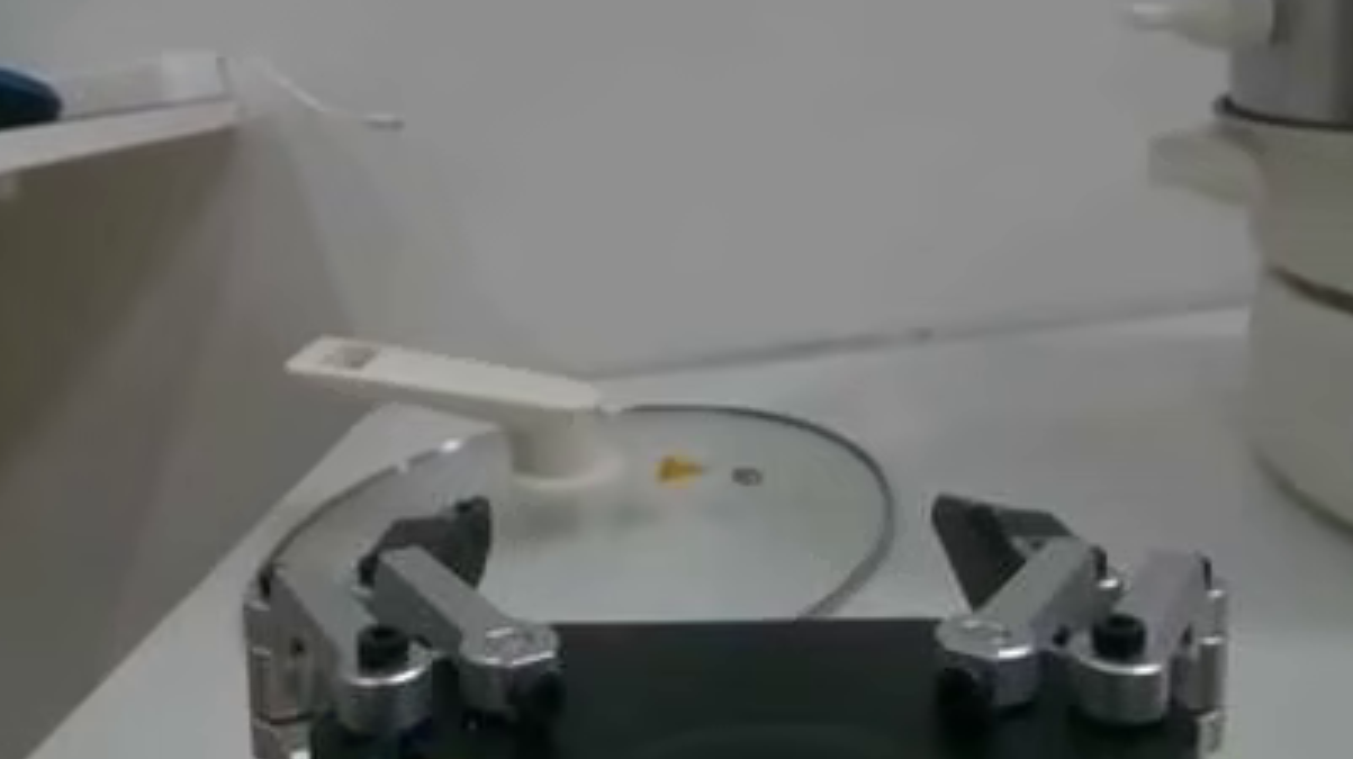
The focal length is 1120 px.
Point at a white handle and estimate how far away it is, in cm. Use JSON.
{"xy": [548, 406], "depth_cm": 48.6}
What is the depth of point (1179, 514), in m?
0.440
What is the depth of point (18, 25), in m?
0.714
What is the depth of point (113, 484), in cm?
78.0
